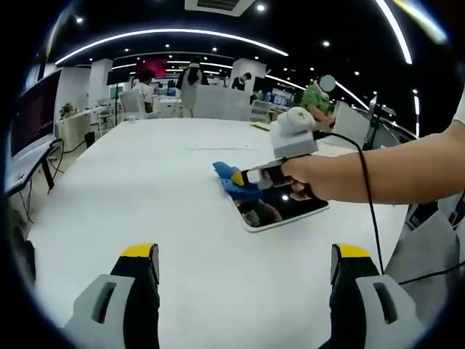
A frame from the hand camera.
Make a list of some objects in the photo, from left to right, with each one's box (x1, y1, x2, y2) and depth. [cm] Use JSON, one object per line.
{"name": "gray chair", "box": [119, 89, 159, 121], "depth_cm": 132.5}
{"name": "black monitor", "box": [254, 77, 275, 93], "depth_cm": 347.8}

